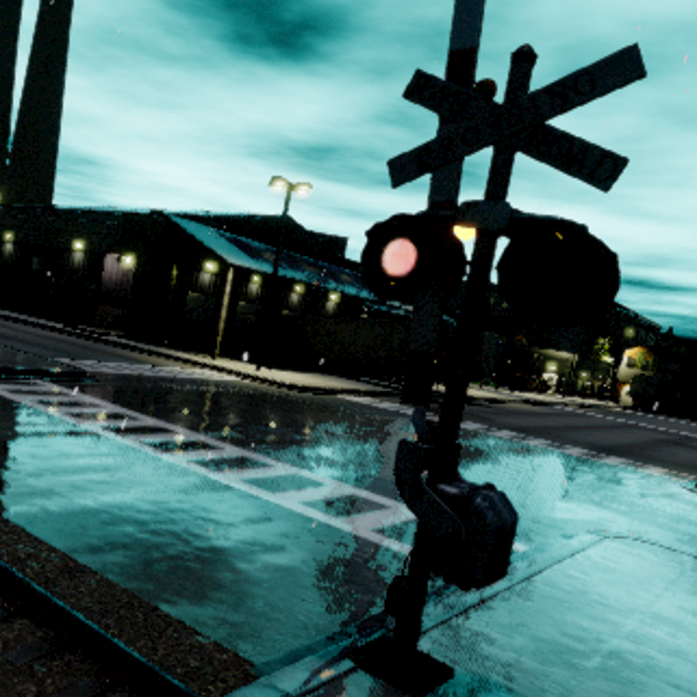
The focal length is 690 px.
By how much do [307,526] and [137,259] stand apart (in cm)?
3482

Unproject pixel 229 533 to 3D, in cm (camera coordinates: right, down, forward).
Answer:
(-169, 258, 938)

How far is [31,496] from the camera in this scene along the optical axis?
9007mm

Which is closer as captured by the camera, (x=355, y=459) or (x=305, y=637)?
(x=305, y=637)

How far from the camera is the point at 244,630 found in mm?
6542

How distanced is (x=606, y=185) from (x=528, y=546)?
27.5ft

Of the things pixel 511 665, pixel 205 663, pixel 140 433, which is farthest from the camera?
pixel 140 433

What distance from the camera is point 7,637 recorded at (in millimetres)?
5061

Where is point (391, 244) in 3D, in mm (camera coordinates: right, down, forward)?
(315, -863, 6066)

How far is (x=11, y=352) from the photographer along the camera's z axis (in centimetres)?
2303

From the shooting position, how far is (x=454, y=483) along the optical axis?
231 inches

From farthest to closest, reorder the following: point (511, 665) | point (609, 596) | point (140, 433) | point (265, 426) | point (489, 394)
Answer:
point (489, 394) → point (265, 426) → point (140, 433) → point (609, 596) → point (511, 665)

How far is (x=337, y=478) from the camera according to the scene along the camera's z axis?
14.5m

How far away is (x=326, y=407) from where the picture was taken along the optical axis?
2776 centimetres

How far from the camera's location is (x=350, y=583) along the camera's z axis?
8.55 metres

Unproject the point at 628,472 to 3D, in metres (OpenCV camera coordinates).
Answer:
(9.30, 4.35, 25.73)

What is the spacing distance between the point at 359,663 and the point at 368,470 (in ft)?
34.1

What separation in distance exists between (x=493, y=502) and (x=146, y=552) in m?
4.39

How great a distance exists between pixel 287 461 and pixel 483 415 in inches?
961

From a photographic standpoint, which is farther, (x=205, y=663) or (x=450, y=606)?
(x=450, y=606)

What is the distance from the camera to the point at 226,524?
9746 mm

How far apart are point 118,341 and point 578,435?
24.8 meters

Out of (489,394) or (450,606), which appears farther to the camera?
(489,394)
